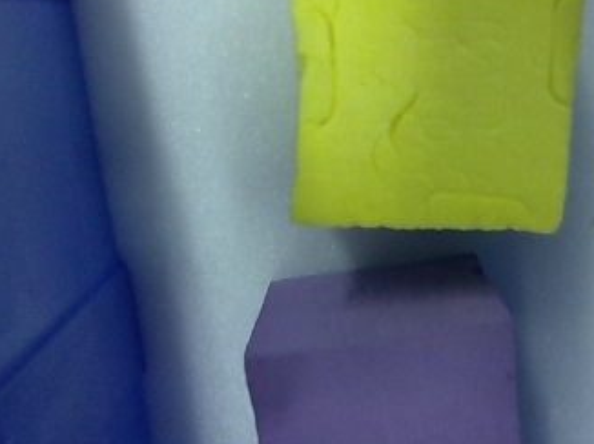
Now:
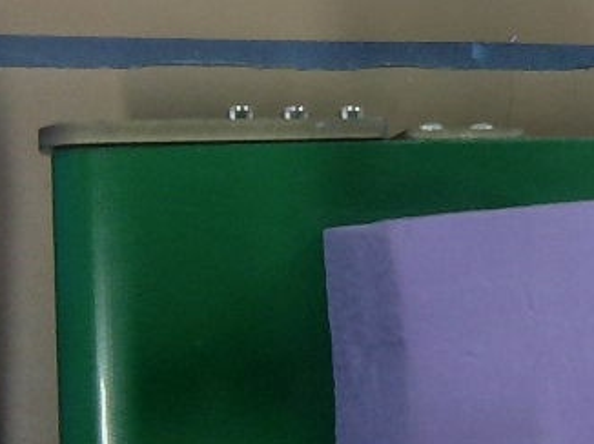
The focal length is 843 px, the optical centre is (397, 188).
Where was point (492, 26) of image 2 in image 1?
out of view
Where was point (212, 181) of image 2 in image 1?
out of view
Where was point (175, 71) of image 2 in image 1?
out of view
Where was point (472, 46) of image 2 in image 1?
out of view
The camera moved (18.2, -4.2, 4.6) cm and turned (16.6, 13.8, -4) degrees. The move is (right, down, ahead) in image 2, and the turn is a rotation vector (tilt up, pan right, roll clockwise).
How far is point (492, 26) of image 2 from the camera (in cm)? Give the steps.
Same point in image 1: out of view, so can't triangulate
Depth by eye ≈ 29.8 cm
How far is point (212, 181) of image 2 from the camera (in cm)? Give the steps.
Same point in image 1: out of view, so can't triangulate
Depth by eye ≈ 20.2 cm
